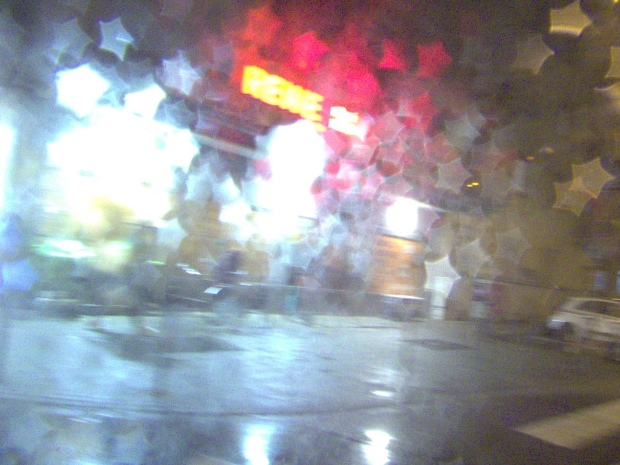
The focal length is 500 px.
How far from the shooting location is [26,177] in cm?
834

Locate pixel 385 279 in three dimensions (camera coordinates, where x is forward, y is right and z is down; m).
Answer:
(15.20, 2.27, 1.37)

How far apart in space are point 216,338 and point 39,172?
158 inches

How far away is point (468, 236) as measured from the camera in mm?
18722

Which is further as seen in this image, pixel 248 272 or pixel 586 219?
pixel 586 219

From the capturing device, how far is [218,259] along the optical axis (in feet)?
36.3

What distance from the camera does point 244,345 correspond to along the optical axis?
26.8ft

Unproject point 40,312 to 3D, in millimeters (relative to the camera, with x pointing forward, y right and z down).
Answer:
(8239, -4480, 1278)

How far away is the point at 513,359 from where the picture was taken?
10682 mm

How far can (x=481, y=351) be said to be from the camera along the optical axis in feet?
37.5

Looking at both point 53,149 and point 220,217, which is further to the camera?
point 220,217

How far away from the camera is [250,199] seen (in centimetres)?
1166

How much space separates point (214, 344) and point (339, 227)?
19.6 feet

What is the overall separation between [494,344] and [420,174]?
4.99 meters

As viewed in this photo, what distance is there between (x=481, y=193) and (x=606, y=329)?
20.0ft

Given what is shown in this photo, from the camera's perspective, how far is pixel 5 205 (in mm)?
8202

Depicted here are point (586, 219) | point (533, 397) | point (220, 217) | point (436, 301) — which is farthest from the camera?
point (586, 219)

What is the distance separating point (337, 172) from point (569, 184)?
18.3m

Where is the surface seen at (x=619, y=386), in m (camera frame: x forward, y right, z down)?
(9.49, 5.84, 2.80)

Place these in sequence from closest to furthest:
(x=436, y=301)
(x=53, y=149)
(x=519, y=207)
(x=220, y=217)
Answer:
(x=53, y=149), (x=220, y=217), (x=436, y=301), (x=519, y=207)

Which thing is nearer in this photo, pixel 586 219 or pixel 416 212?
pixel 416 212

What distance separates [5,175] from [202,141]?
3.62 meters

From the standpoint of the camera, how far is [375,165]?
43.9 ft
